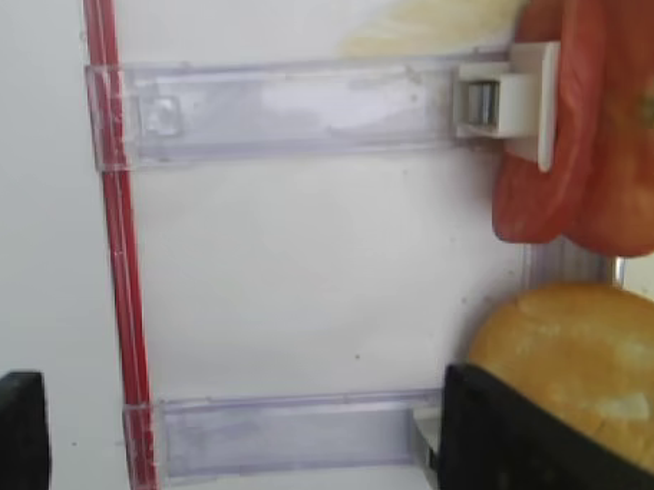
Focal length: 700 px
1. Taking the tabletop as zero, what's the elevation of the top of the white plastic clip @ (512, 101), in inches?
approx. 2.0 in
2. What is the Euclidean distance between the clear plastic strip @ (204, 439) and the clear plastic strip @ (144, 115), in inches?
approx. 5.5 in
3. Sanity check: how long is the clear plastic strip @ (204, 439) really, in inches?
approx. 4.1 in
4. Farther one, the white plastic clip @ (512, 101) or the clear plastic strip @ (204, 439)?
the clear plastic strip
